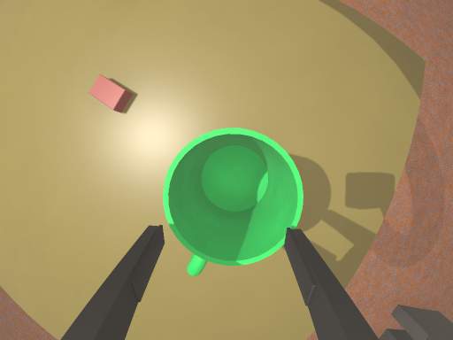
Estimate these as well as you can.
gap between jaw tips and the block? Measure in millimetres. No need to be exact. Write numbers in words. One hundred ninety-five millimetres.
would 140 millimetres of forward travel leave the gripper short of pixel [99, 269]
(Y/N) N.
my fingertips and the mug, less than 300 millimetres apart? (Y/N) Y.
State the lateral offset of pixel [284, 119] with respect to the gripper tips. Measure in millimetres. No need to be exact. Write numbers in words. Right fifty-nine millimetres.
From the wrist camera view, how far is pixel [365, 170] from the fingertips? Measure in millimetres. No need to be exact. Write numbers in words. One hundred ninety-five millimetres.
